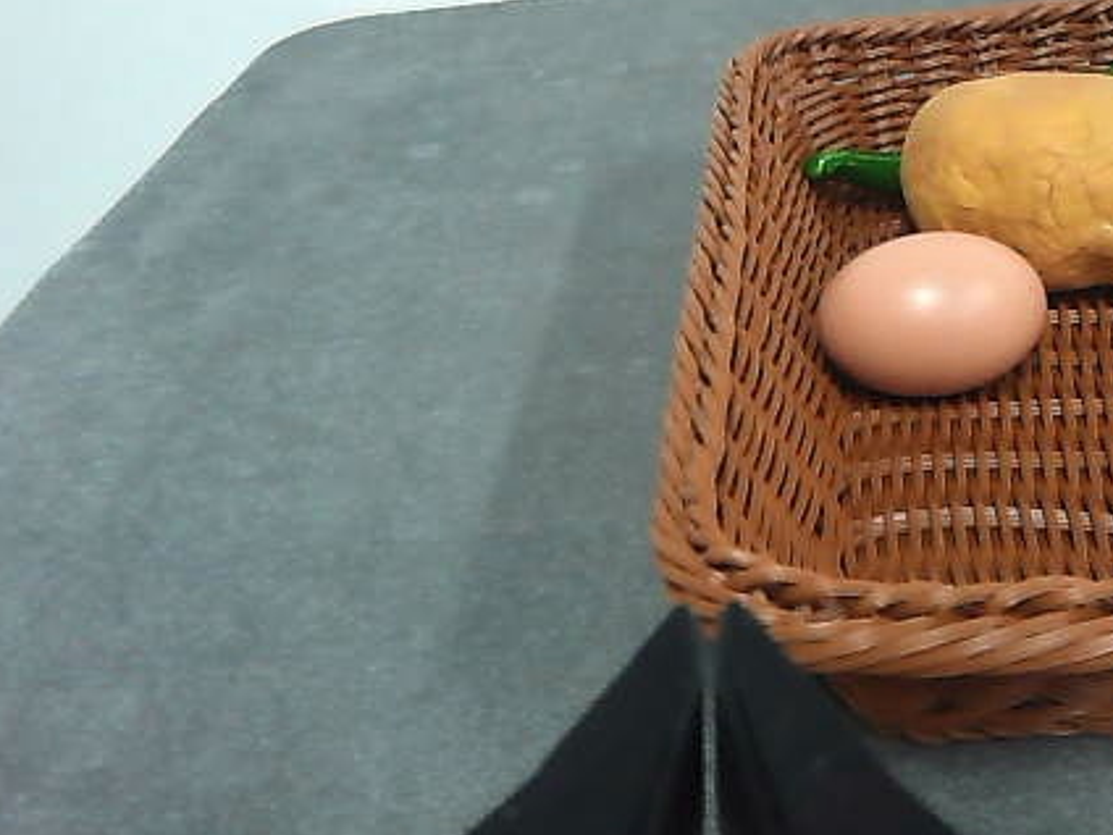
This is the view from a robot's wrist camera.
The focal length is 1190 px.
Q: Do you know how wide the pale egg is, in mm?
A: Something like 60 mm.
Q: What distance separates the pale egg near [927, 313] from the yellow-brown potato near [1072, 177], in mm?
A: Roughly 59 mm in a straight line.
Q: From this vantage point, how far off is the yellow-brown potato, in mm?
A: It's roughly 321 mm from the lens.
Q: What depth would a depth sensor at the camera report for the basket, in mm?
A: Roughly 189 mm.
